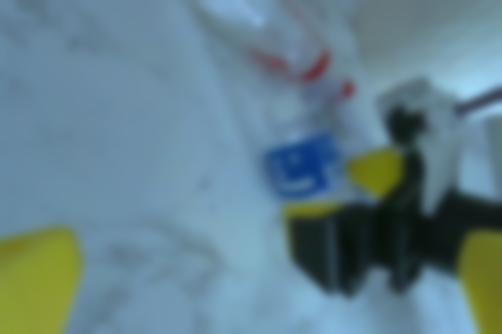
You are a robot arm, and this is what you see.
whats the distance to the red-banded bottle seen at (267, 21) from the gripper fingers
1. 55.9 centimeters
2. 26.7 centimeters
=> 2
